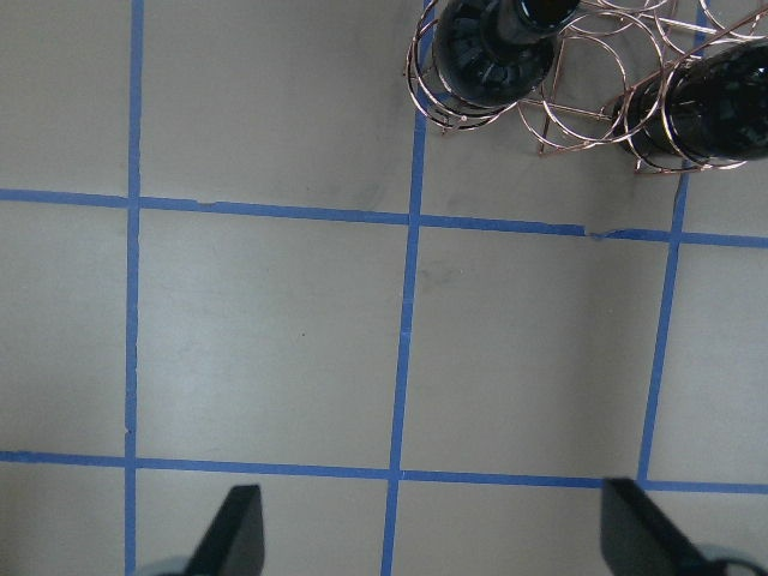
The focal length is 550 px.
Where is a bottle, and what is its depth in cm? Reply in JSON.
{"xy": [495, 47], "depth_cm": 29.4}
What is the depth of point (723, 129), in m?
0.333
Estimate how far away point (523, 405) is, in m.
0.519
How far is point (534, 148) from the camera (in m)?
0.486
